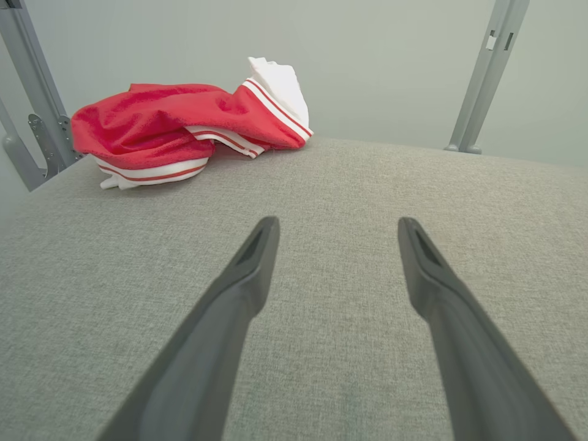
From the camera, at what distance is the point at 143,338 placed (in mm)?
172

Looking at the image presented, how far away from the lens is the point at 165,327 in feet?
0.578

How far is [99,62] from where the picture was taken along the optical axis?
24.57 inches

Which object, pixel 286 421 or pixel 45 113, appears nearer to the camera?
pixel 286 421

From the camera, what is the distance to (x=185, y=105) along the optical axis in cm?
27.5

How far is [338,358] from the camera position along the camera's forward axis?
160 millimetres

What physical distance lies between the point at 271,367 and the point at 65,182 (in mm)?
268

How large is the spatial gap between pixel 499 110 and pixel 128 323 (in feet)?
2.494

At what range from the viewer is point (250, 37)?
0.571m

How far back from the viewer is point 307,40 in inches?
22.23

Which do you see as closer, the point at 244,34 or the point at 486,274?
the point at 486,274

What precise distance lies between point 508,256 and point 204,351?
0.757ft

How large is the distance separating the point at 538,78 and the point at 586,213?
48.5cm

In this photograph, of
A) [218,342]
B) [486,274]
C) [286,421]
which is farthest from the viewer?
[486,274]

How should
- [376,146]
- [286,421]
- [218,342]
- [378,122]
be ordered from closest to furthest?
1. [218,342]
2. [286,421]
3. [376,146]
4. [378,122]

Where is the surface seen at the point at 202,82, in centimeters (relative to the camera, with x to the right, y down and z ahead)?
(-18.8, -28.7, 63.0)

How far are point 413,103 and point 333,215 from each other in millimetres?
498

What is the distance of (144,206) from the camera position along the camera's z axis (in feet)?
0.851

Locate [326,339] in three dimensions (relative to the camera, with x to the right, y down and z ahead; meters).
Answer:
(0.019, 0.067, 0.168)

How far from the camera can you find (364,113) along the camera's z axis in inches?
25.12

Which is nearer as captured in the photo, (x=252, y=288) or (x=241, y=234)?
(x=252, y=288)

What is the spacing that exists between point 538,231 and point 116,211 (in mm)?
353

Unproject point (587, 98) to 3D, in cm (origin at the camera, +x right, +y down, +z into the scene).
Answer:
(64.5, -27.0, 55.9)
